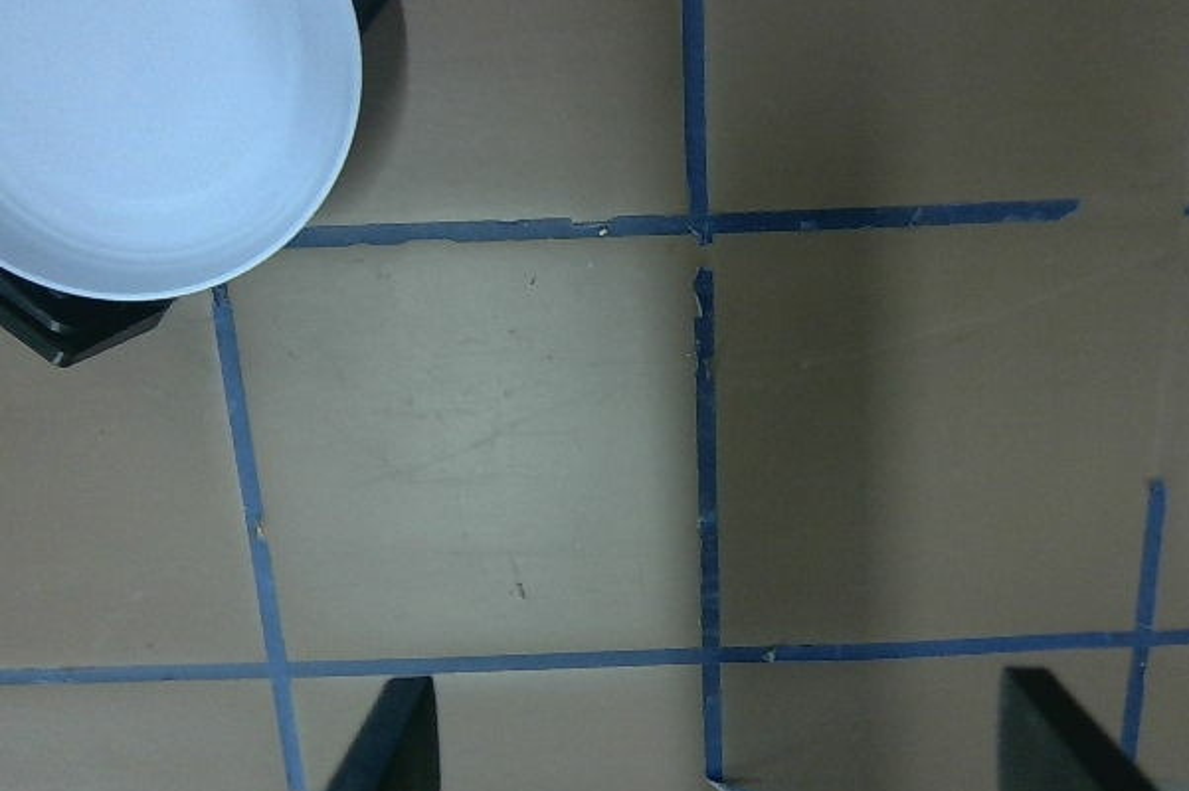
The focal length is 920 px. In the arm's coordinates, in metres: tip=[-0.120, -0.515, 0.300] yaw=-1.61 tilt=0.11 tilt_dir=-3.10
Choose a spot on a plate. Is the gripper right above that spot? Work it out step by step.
Plate: at (182, 44)
Going straight down, the gripper lands at: (660, 341)
Gap right in the picture ≈ -0.213 m
Gap up in the picture ≈ 0.147 m
Picture right, in the arm's axes = (cos(yaw), sin(yaw)) = (cos(-1.61), sin(-1.61)) = (-0.039, -0.999)
Picture up, in the arm's axes = (-sin(yaw), cos(yaw)) = (0.999, -0.039)
Move = gap right × picture right + gap up × picture up = -0.213 × (-0.039, -0.999) + 0.147 × (0.999, -0.039) = (0.155, 0.207) m
Target = tip + move = (-0.120, -0.515) + (0.155, 0.207) = (0.035, -0.308) m
Length of the move = √(0.155² + 0.207²) = 0.259 m
Lined up (within 0.02 m)? 0.259 ≥ 0.02, so no
